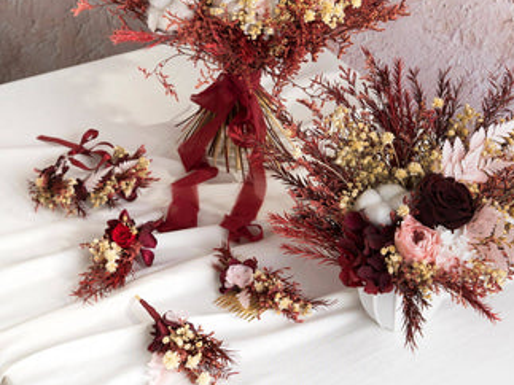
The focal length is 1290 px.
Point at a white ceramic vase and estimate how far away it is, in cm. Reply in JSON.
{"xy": [390, 307], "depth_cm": 108.0}
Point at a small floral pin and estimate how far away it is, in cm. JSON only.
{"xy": [260, 290], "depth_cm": 110.6}
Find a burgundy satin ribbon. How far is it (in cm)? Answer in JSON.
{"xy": [201, 167], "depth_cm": 128.4}
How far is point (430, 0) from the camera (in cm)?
144.9
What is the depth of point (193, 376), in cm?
102.5
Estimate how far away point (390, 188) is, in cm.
105.6
